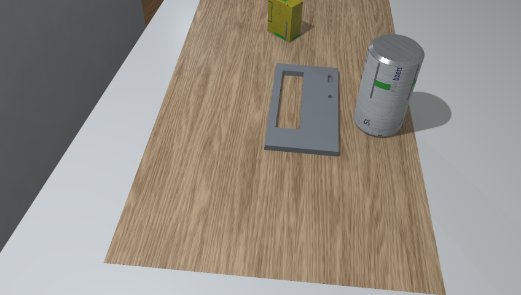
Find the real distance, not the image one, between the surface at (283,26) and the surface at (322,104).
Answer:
18cm
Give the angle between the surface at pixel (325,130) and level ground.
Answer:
0 degrees
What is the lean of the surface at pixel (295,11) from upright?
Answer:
0 degrees
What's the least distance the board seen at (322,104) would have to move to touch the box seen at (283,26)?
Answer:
7cm
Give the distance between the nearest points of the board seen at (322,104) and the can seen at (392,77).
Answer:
2cm
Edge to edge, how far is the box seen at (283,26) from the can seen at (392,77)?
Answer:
19cm
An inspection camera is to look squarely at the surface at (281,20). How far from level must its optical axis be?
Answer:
0 degrees
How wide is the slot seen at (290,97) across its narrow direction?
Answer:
3cm
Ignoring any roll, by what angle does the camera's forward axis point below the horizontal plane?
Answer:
46 degrees
